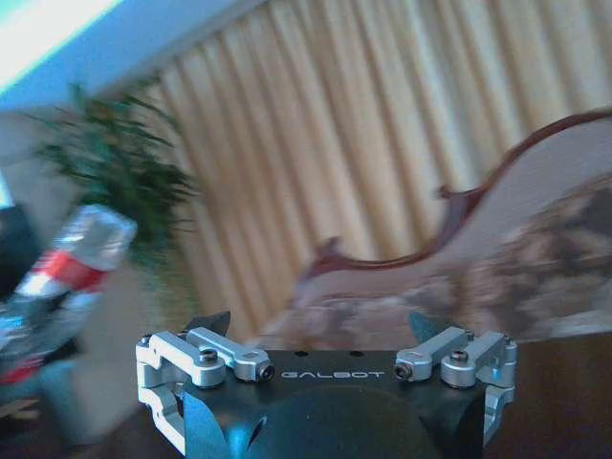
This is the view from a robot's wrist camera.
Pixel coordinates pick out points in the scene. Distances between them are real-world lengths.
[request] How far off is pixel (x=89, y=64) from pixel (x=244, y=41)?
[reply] 0.94 m
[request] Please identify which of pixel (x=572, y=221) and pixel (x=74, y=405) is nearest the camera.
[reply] pixel (x=572, y=221)
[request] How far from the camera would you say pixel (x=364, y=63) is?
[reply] 2.16 m
